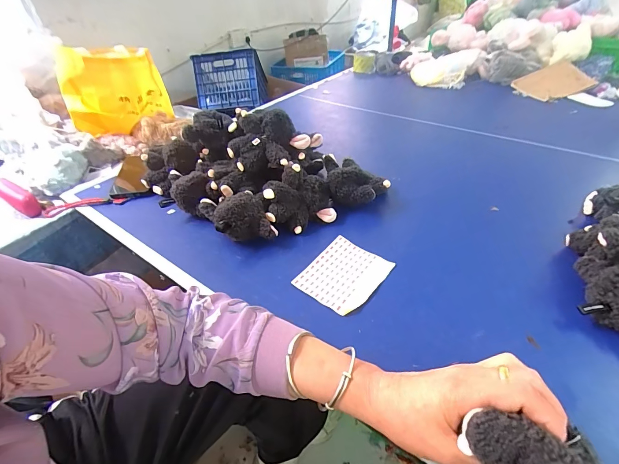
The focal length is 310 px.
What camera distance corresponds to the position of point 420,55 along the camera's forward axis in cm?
117.1

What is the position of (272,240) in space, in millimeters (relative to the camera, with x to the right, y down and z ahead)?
(-60, 14, 506)

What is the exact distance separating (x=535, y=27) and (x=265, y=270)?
52.59 inches

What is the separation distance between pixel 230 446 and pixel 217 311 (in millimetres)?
612

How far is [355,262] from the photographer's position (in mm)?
472

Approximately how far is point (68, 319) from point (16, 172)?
632mm

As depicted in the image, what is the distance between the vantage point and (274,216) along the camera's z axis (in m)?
0.503

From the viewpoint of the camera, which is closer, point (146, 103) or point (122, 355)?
point (122, 355)

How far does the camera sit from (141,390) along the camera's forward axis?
1.345 ft

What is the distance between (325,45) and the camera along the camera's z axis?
2045 mm

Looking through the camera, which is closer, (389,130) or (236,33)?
(389,130)

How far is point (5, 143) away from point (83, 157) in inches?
6.75

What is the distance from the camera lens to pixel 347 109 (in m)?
0.937

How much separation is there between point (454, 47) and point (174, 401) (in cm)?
153.4

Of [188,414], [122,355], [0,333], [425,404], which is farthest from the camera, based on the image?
[188,414]

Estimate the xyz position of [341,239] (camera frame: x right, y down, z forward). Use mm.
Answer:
(51, 11, 502)

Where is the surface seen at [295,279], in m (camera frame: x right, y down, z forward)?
(-0.019, 0.067, 0.447)

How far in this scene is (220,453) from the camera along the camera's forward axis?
751mm

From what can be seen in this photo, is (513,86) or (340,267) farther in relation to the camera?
(513,86)

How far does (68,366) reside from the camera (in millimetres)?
240

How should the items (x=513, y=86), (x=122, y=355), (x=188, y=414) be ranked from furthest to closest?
(x=513, y=86) → (x=188, y=414) → (x=122, y=355)

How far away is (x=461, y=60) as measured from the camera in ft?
3.611

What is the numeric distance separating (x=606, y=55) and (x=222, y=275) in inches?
56.66
